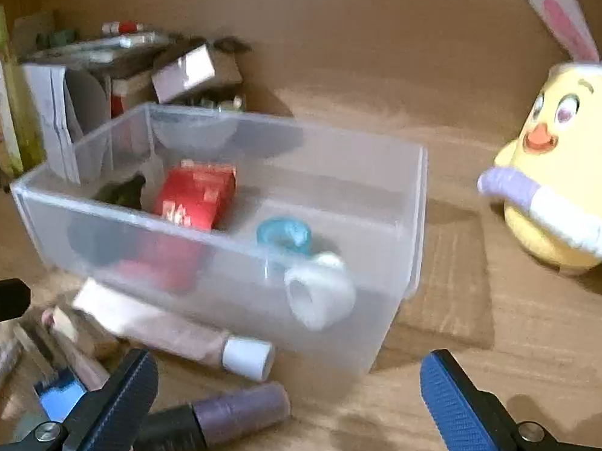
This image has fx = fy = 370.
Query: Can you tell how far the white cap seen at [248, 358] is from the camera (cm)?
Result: Roughly 18.6 centimeters.
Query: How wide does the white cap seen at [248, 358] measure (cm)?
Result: Roughly 2.6 centimeters.
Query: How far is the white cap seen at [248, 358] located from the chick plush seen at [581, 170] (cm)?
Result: Roughly 25.4 centimeters.
